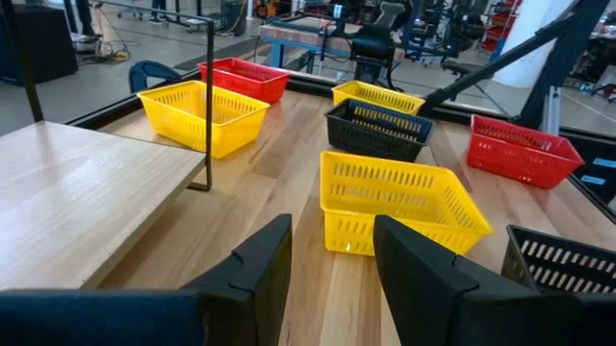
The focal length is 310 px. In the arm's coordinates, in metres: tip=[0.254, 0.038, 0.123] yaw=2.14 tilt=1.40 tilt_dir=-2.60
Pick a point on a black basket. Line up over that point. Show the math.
Black basket: at (371, 130)
Going straight down, the gripper lands: below the picture
Error right in the picture: about 0.086 m
Error up in the picture: about 0.327 m
Picture right, in the arm's axes = (cos(yaw), sin(yaw)) = (cos(2.14), sin(2.14)) = (-0.539, 0.842)
Picture up, in the arm's axes = (-sin(yaw), cos(yaw)) = (-0.842, -0.539)
Move = error right * picture right + error up * picture up = 0.086 * (-0.539, 0.842) + 0.327 * (-0.842, -0.539) = (-0.322, -0.104) m
New position = tip + move = (0.254, 0.038) + (-0.322, -0.104) = (-0.068, -0.066) m
Length of the move = sqrt((-0.322)^2 + (-0.104)^2) = 0.338 m
Lined up to begin with (within 0.02 m)? 0.338 >= 0.02, so no
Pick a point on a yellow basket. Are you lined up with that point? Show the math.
Yellow basket: at (416, 192)
Going straight down, the gripper lands: below the picture
Error right in the picture: about 0.129 m
Error up in the picture: about 0.220 m
Picture right, in the arm's axes = (cos(yaw), sin(yaw)) = (cos(2.14), sin(2.14)) = (-0.539, 0.842)
Picture up, in the arm's axes = (-sin(yaw), cos(yaw)) = (-0.842, -0.539)
Move = error right * picture right + error up * picture up = 0.129 * (-0.539, 0.842) + 0.220 * (-0.842, -0.539) = (-0.255, -0.010) m
New position = tip + move = (0.254, 0.038) + (-0.255, -0.010) = (-0.001, 0.028) m
Length of the move = sqrt((-0.255)^2 + (-0.010)^2) = 0.255 m
Lined up (within 0.02 m)? 0.255 >= 0.02, so no
